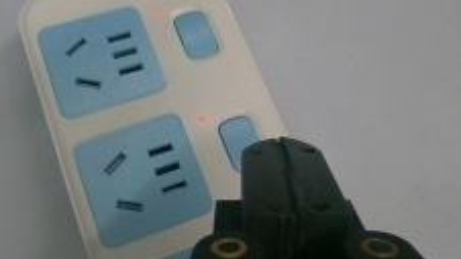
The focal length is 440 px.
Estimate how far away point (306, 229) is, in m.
0.074
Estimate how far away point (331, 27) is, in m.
0.196
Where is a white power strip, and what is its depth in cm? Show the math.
Location: (156, 100)
Endpoints: (59, 162), (267, 97)
Apparent size = √((267 − 59)² + (162 − 97)²) = 218 px
True size ≈ 7.0 cm
Depth = focal length × true size / apparent size = 440 × 7.0 / 218 = 14.1 cm
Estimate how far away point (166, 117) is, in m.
0.142
